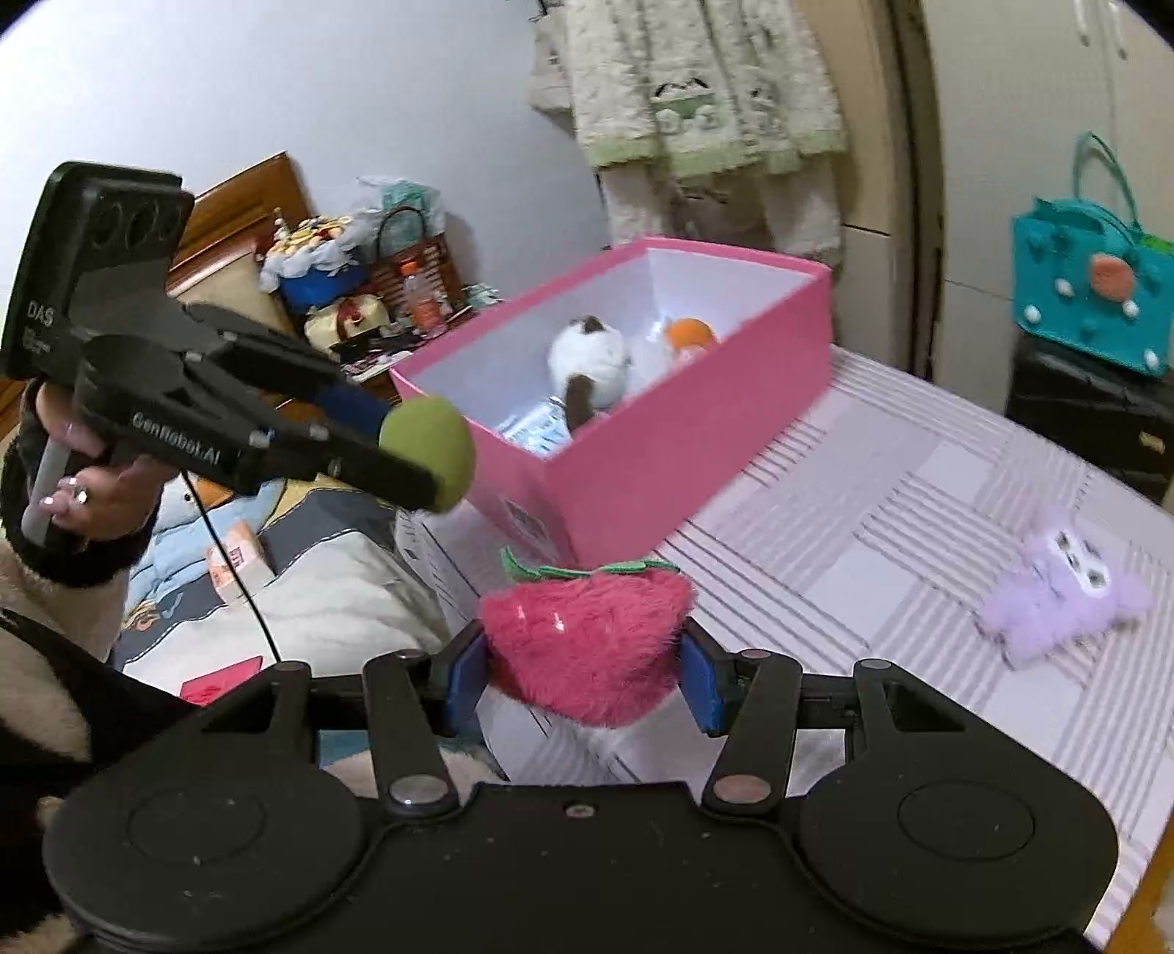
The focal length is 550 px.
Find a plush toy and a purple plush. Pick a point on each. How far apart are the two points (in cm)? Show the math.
Plush toy: pixel (588, 352), depth ≈ 39.8 cm
Purple plush: pixel (1025, 617), depth ≈ 20.2 cm
Gap across the image ≈ 27.5 cm
Depth gap = 39.8 − 20.2 = 19.6 cm
Distance = √(gap across the image² + depth gap²) = √(27.5² + 19.6²) = 33.8 cm
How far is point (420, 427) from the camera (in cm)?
19.7
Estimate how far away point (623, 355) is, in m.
0.40
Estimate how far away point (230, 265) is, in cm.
96.5
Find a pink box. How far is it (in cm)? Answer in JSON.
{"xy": [642, 468], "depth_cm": 29.2}
